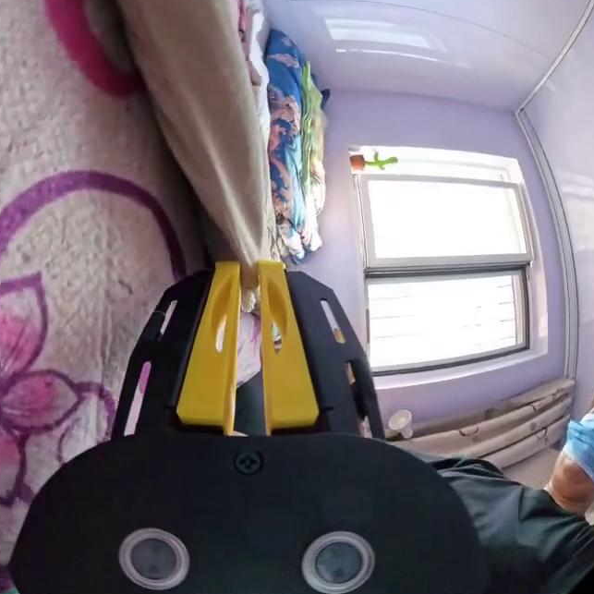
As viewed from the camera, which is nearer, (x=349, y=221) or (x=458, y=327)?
(x=349, y=221)

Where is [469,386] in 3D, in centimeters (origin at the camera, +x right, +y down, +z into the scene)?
(117.2, 62.1, 153.1)

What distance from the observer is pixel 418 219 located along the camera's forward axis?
1.68 meters

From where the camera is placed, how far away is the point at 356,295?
5.149 ft

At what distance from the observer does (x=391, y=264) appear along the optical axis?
167.6cm

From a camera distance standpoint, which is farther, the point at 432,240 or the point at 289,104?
the point at 432,240

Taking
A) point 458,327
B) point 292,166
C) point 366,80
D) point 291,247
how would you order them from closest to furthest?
point 292,166 < point 291,247 < point 366,80 < point 458,327

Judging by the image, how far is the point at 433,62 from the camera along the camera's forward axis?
1.22 meters

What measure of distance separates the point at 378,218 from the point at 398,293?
1.955 ft

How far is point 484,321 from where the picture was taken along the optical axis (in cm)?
195.2

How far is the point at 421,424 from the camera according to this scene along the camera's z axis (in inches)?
59.75

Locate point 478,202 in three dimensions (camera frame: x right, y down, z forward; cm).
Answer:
(142.4, -65.6, 167.2)

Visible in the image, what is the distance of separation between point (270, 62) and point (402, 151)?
45.67 inches

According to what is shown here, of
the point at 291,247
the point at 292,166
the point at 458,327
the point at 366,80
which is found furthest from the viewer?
the point at 458,327

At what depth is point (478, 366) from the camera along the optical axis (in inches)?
66.32

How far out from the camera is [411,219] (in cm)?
167.5

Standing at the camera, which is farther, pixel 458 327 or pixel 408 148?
pixel 458 327

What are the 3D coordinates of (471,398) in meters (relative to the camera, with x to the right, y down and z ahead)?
(1.198, 0.708, 1.524)

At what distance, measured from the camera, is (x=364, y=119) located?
1588 mm

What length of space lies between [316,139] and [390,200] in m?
0.76

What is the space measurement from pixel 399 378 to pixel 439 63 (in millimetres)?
2206

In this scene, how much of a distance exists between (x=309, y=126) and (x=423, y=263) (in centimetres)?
117.2

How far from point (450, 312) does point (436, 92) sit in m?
1.75
